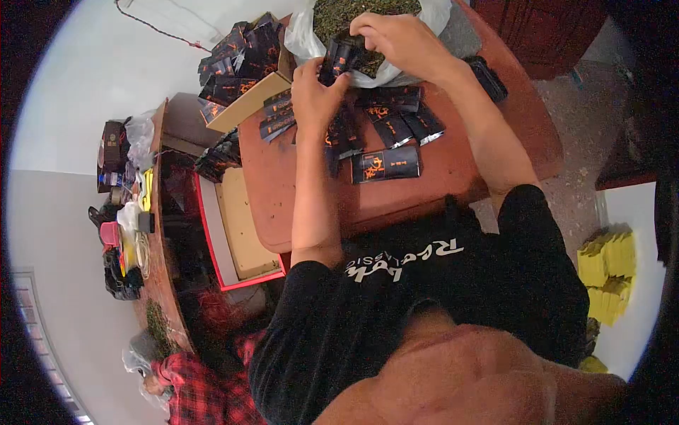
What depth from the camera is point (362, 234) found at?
0.438 meters

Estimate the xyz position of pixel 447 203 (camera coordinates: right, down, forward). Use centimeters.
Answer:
(19.5, -1.5, 36.4)

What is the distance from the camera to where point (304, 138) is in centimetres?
31.3

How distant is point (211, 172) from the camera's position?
806 mm

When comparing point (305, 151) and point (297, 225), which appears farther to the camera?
point (297, 225)

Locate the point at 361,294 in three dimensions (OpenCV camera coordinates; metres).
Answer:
(0.033, 0.133, 0.328)

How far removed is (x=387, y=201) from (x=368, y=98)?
21.0 cm

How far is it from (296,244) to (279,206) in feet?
0.589

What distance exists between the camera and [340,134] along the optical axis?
420 mm

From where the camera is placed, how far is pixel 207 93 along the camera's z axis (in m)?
0.401

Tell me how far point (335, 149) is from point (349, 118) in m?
0.071

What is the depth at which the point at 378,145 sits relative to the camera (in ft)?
1.298

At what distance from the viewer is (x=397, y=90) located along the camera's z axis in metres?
0.371

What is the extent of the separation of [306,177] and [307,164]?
21mm

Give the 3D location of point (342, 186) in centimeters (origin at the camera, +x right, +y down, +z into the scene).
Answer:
(0.5, -4.9, 43.8)

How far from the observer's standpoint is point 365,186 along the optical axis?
42.1cm

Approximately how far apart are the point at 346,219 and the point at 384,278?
0.163 meters

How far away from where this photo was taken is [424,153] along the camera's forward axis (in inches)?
14.68

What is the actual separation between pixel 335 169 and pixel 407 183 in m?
0.146
